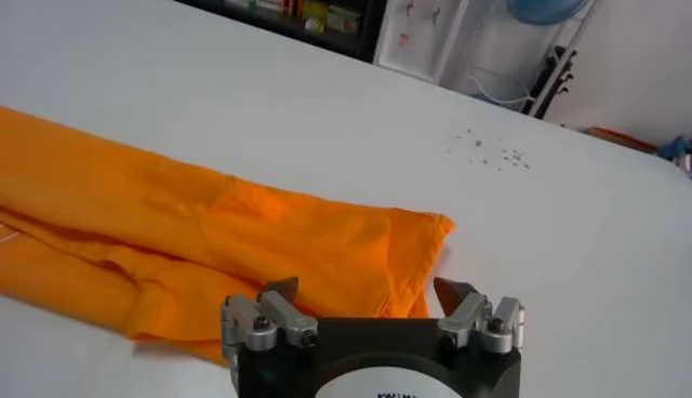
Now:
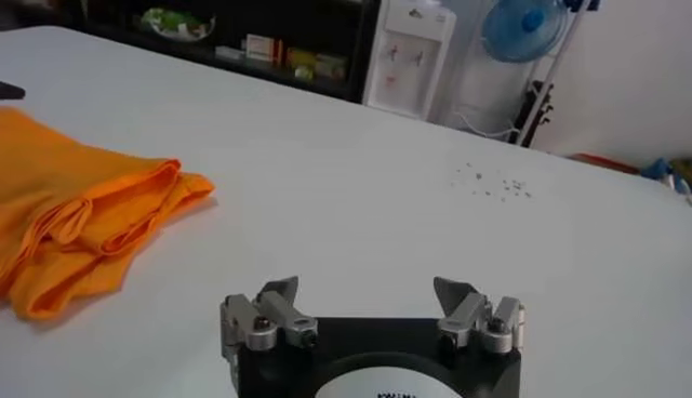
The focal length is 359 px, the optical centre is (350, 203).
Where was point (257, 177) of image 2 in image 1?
[250, 133]
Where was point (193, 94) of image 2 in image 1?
[191, 42]
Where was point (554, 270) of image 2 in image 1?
[541, 244]
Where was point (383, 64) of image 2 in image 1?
[397, 20]
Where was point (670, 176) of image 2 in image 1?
[687, 156]
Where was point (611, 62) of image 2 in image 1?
[642, 29]
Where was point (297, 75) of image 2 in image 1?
[308, 27]
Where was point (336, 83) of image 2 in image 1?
[348, 38]
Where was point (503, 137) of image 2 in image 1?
[517, 106]
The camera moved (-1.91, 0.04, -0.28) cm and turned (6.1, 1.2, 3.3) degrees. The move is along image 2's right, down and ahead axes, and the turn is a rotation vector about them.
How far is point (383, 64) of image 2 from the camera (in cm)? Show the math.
Same point in image 1: (397, 20)
Lens distortion: small
With the camera's turn undone = (397, 20) rotated by (-6.1, -1.2, -3.3) degrees = (378, 64)
Parallax in x = 378 - 383 = -5 px, too small to triangulate
Depth ~ 147.2 cm
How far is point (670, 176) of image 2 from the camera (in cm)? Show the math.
Same point in image 1: (687, 156)
Lens distortion: small
With the camera's turn undone = (687, 156) rotated by (-6.1, -1.2, -3.3) degrees = (668, 177)
Parallax in x = 668 - 670 = -2 px, too small to triangulate
Depth ~ 156.7 cm
